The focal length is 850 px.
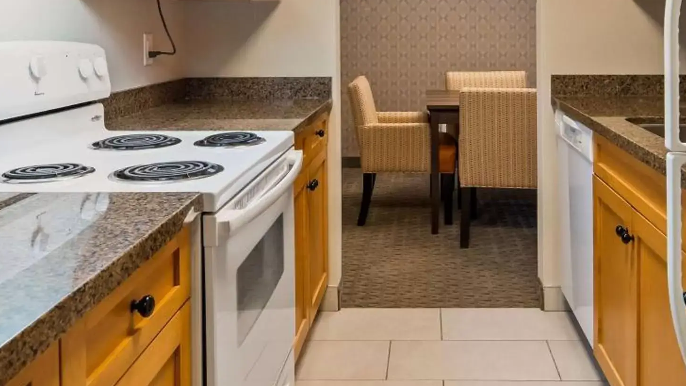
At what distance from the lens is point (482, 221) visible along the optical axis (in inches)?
203

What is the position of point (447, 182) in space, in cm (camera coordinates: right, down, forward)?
(67, -7, 540)

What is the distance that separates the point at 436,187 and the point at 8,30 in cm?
304

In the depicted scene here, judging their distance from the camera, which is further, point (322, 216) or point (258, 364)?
point (322, 216)

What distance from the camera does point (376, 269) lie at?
4.12 m

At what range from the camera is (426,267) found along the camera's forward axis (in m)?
4.13

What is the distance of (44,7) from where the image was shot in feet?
7.49

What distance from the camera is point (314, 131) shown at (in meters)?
3.01

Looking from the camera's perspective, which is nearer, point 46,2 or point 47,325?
point 47,325

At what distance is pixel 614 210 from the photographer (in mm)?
2326

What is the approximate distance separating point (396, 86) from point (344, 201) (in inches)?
68.7

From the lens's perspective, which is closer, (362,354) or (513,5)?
(362,354)

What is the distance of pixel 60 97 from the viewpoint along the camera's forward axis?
2.13m

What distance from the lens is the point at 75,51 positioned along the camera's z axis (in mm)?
2221

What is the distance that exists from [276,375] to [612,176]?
3.51ft

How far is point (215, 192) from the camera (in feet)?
4.82

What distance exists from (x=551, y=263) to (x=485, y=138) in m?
1.17

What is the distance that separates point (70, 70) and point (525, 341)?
1832mm

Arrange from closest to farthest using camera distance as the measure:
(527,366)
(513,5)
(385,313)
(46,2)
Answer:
(46,2) < (527,366) < (385,313) < (513,5)

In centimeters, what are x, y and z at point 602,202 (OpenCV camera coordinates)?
(78, 3, 250)

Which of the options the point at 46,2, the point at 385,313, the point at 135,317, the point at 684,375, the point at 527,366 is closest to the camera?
the point at 135,317

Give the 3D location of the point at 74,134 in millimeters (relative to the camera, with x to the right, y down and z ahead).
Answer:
(-675, -152, 2221)

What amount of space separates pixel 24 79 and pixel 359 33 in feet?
17.7
